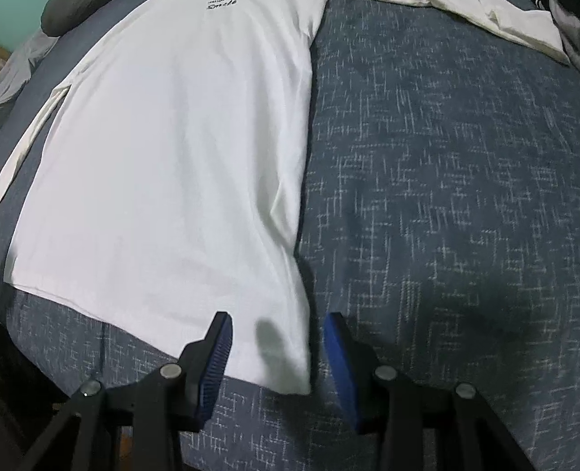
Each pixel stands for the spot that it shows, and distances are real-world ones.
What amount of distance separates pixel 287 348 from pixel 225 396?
5.3cm

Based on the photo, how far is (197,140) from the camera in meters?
0.203

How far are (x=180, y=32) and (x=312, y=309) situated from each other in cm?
37.9

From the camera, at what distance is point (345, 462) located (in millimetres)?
110

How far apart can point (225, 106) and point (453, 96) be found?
183 mm

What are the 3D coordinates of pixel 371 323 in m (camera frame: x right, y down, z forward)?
(0.043, 0.046, 0.135)

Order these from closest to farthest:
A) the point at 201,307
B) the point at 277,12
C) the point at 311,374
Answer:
1. the point at 311,374
2. the point at 201,307
3. the point at 277,12

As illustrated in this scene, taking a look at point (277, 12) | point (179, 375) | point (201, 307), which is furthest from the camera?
point (277, 12)

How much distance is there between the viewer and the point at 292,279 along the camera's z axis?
147 mm

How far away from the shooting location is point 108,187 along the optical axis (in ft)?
0.720

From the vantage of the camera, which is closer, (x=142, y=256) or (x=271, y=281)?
(x=271, y=281)

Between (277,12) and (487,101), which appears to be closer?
(487,101)

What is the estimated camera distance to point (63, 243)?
22.1cm

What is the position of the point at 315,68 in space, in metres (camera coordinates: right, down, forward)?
(0.024, -0.147, 0.210)

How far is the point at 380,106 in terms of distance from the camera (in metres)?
0.179

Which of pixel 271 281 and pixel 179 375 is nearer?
pixel 179 375

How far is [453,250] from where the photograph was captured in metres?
0.133

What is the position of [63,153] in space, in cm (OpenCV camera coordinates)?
(-31.2, -12.0, 27.5)

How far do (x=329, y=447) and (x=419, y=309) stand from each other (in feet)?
0.292

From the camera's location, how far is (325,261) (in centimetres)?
15.3

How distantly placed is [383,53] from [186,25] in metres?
0.273

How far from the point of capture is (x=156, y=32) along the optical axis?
11.98 inches

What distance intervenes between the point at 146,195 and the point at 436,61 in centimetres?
27.5
